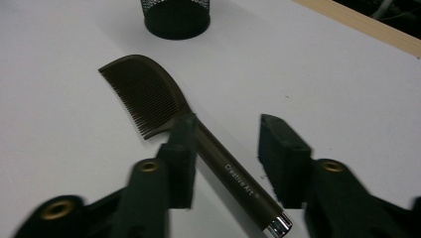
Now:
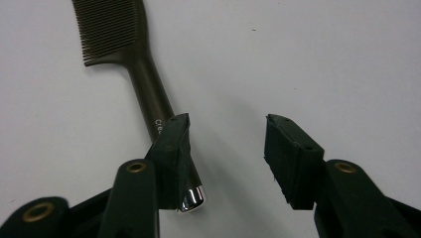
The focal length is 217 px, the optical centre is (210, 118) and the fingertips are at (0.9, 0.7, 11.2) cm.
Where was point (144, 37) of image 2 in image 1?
[185, 104]
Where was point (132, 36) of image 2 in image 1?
[175, 105]
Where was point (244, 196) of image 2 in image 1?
out of view
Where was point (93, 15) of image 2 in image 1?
[139, 97]
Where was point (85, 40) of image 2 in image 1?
[139, 117]
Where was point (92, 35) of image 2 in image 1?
[144, 112]
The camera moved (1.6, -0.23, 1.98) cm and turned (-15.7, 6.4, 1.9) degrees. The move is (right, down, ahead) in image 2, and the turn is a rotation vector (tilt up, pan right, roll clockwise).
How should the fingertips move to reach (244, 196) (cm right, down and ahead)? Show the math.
Same point in image 1: out of view, so can't triangulate
Estimated depth ≈ 13.7 cm
Right of the camera = (x − centre x) × depth ÷ focal length = (244 − 210) × 13.7 ÷ 217 = 2.1 cm
Down from the camera = (y − centre y) × depth ÷ focal length = (196 − 118) × 13.7 ÷ 217 = 4.9 cm
From the fingertips = (right, down, depth) − fingertips = (2.1, 4.9, 13.7) − (0.9, 0.7, 11.2) = (1.2, 4.2, 2.5) cm
Between the fingers? no
